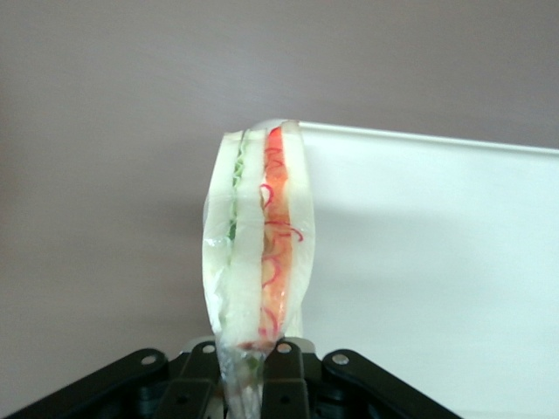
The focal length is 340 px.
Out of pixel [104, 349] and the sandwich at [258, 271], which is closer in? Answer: Of pixel [104, 349] and the sandwich at [258, 271], the shallower in depth is the sandwich at [258, 271].
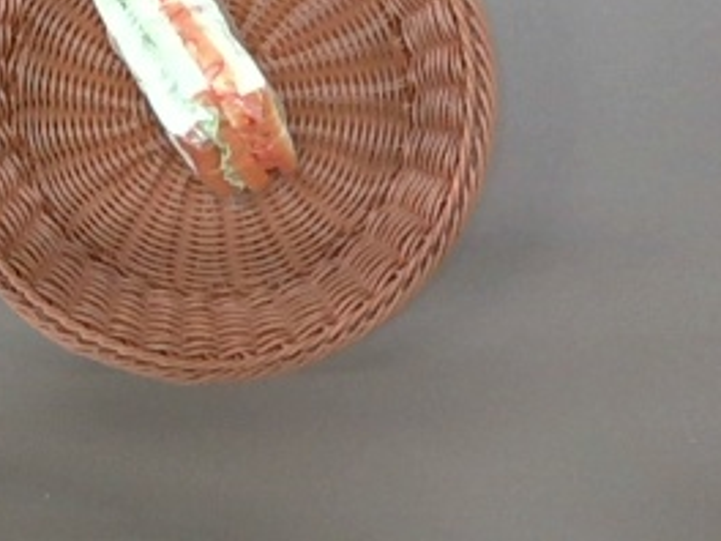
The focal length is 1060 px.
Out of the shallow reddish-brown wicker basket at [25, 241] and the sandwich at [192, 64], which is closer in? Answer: Of the shallow reddish-brown wicker basket at [25, 241] and the sandwich at [192, 64], the shallower in depth is the sandwich.
